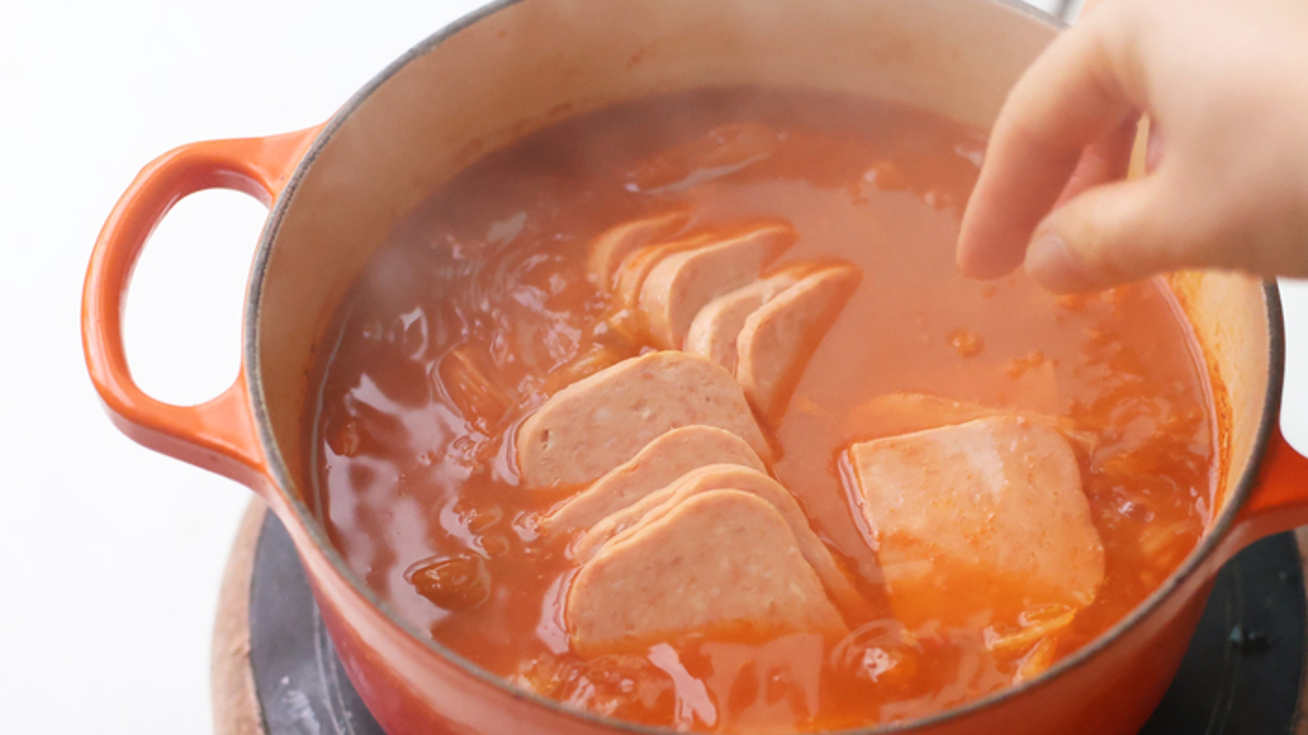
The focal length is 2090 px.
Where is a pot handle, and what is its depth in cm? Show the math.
Location: (115, 270)
Edges: (164, 451), (197, 143)
Size in pixels = sqrt((197 - 164)**2 + (451 - 143)**2) = 310 px
True size ~ 6.5 cm
Depth = focal length * true size / size in pixels = 2090 * 6.5 / 310 = 43.8 cm
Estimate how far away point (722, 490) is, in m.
0.452
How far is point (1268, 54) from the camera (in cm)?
34.2
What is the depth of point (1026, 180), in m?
0.407
